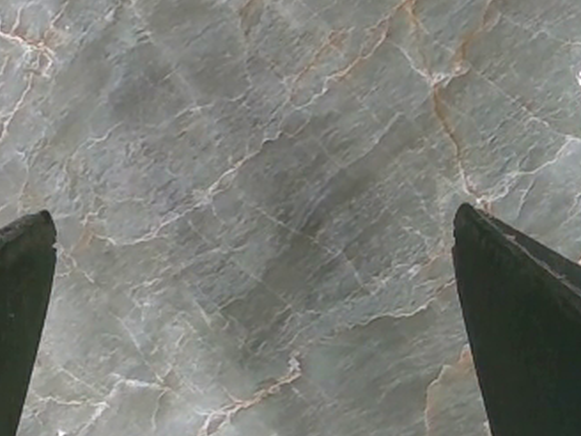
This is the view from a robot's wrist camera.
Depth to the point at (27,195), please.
20.4 centimeters.
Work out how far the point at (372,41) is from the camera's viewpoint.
18.8 centimeters.
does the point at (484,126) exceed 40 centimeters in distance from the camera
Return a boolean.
False
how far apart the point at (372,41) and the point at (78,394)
13.4 centimeters.
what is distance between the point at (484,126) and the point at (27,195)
13.3 centimeters.
